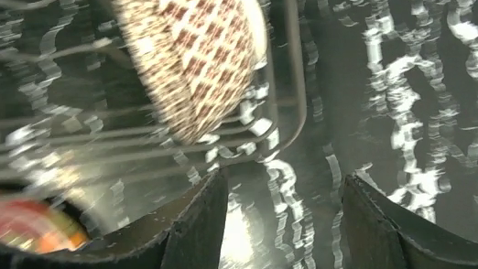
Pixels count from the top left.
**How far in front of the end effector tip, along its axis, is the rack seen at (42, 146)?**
Roughly 0.083 meters ahead of the tips.

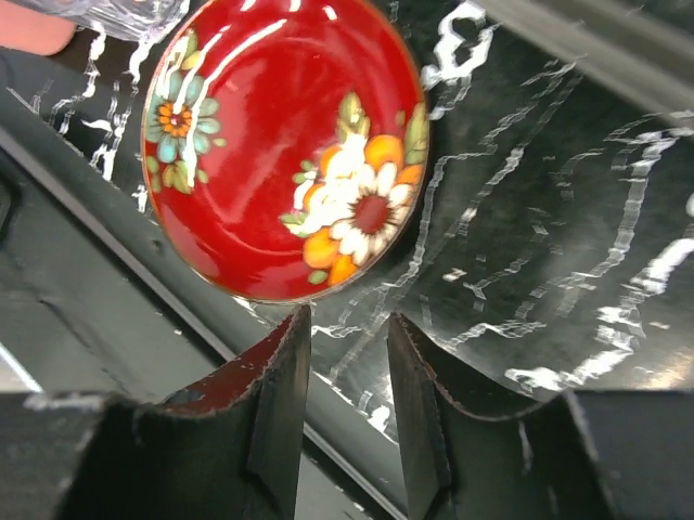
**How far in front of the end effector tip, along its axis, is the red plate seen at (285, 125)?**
Roughly 0.114 meters ahead of the tips.

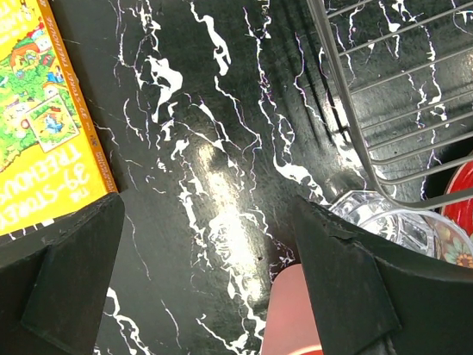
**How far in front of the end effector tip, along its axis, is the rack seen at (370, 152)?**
Roughly 0.104 meters ahead of the tips.

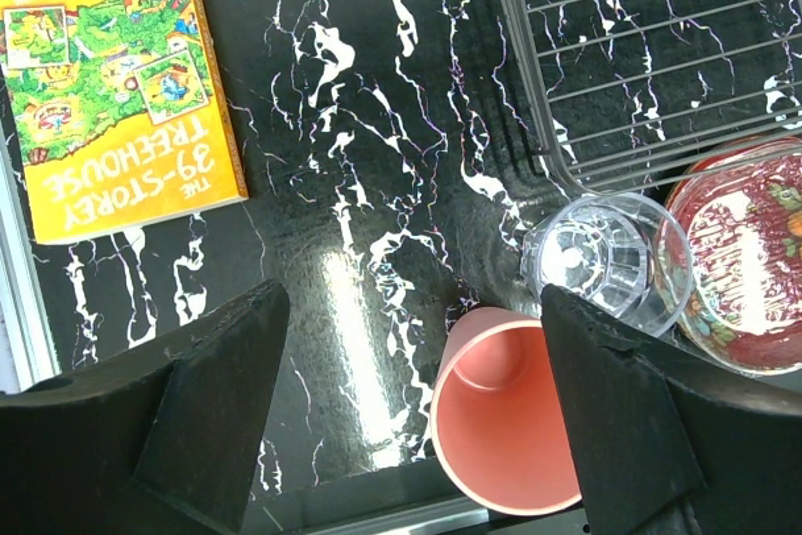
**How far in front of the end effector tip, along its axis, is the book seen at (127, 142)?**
Roughly 0.171 meters ahead of the tips.

